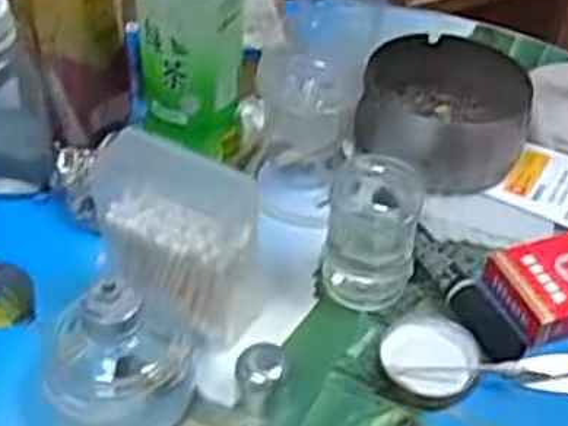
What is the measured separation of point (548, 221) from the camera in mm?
559

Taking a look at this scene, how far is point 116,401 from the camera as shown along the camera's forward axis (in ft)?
1.418

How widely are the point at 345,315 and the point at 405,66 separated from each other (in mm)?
216

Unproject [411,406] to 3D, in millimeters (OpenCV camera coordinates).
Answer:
(66, 101, 454)

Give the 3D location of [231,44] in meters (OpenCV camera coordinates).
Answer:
(-0.031, -0.101, 0.521)

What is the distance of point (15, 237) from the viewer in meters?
0.537

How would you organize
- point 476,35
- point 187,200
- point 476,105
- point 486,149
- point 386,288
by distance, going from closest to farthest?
point 187,200
point 386,288
point 486,149
point 476,105
point 476,35

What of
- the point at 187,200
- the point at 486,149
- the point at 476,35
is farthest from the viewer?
the point at 476,35

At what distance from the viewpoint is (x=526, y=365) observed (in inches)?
18.53

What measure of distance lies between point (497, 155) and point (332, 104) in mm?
115

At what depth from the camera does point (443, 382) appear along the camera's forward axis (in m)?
0.465

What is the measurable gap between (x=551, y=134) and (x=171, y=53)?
11.00 inches

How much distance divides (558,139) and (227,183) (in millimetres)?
283

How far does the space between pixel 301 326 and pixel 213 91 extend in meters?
0.154

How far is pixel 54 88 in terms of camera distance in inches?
22.20

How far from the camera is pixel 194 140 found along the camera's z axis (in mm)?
549

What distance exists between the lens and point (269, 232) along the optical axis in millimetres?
541

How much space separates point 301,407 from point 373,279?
0.090m

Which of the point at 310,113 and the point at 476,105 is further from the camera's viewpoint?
the point at 476,105

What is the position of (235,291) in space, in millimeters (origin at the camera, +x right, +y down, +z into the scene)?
(-27, 44, 499)

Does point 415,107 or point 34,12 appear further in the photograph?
point 415,107

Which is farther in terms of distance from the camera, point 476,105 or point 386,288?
point 476,105

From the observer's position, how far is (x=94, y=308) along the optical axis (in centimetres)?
40.3
